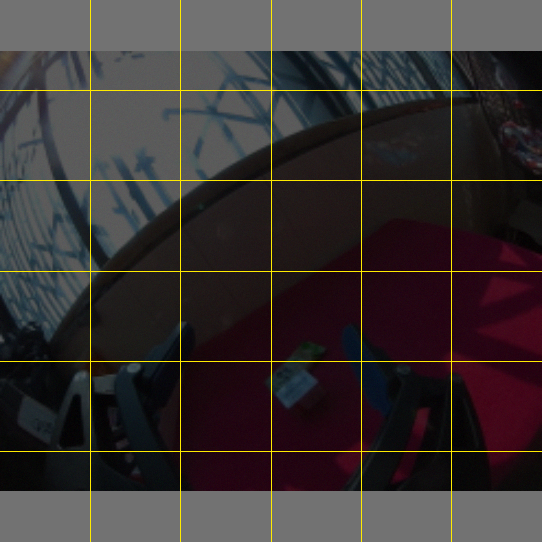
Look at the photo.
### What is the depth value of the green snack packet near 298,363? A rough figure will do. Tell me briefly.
273 millimetres, roughly.

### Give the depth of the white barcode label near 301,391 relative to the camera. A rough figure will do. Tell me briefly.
Looks like 209 millimetres.

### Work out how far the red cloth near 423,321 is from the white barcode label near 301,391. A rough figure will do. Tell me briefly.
About 180 millimetres, straight-line.

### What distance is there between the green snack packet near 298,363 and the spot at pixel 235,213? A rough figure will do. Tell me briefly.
Estimated: 313 millimetres.

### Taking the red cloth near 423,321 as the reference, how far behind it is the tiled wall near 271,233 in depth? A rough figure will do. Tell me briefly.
About 234 millimetres.

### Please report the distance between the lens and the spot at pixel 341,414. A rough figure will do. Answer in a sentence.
I'd estimate 185 millimetres.

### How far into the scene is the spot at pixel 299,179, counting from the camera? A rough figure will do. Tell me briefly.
Approximately 425 millimetres.

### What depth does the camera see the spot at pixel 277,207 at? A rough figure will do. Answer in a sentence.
That's 433 millimetres.

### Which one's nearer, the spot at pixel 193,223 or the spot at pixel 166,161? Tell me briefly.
The spot at pixel 193,223, by the look of it.

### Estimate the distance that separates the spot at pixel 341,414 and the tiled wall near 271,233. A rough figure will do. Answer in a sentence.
I get 365 millimetres.

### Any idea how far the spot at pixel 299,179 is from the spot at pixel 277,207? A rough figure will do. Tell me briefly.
Somewhere around 82 millimetres.

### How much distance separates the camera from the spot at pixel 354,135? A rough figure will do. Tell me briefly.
About 415 millimetres from the camera.

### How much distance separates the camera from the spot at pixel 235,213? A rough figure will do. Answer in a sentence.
It's roughly 421 millimetres from the lens.

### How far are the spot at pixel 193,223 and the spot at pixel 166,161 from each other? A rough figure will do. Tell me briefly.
roughly 327 millimetres

